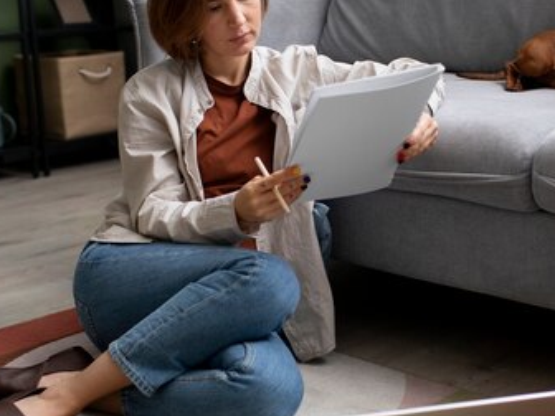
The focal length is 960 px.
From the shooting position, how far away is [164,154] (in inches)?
61.6

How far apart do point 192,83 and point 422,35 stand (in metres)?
0.91

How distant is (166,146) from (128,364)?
360 millimetres

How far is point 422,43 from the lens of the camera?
92.1 inches

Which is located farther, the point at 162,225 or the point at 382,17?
the point at 382,17

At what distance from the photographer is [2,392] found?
157cm

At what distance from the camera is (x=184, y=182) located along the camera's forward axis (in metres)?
1.59

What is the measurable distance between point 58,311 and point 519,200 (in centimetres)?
103

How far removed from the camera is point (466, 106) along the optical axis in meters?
1.81

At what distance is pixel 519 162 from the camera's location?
5.18 ft

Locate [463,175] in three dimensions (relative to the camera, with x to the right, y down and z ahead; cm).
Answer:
(32, -6, 166)

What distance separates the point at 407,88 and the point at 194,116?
0.39 metres

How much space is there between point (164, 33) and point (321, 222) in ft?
1.60

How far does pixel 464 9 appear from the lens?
226 centimetres

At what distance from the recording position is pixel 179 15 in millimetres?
1514

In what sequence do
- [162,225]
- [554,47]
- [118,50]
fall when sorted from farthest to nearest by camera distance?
[118,50]
[554,47]
[162,225]

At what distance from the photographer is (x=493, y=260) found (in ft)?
5.49

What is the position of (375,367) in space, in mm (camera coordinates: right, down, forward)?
(178, 289, 1734)

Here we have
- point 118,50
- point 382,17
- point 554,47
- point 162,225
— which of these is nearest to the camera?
point 162,225

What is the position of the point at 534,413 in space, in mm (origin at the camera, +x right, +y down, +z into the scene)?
(312, 250, 1144)

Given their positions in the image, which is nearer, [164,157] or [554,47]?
[164,157]

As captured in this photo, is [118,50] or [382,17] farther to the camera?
[118,50]

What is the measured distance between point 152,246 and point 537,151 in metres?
0.65
